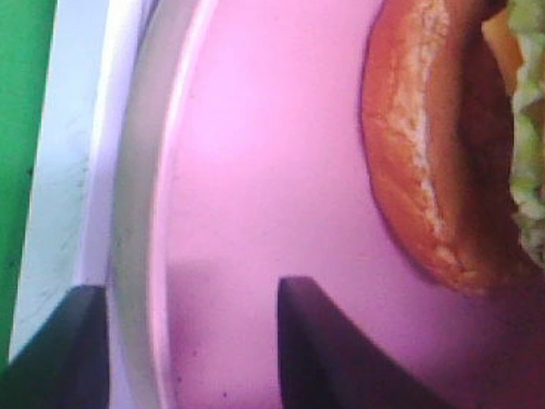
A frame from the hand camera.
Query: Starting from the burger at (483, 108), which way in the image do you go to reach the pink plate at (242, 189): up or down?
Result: down
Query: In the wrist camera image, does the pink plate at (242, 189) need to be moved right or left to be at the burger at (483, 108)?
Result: right
